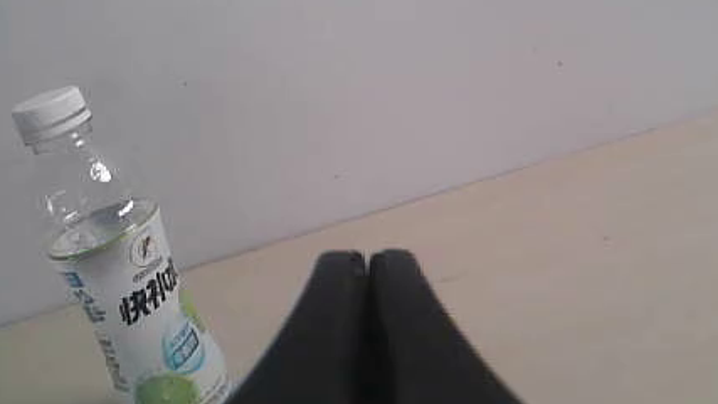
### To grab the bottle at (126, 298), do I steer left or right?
Left.

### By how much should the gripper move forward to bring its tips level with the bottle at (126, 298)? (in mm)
About 298 mm.

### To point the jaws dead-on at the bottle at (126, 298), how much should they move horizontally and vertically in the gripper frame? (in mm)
Left 129 mm, down 204 mm.

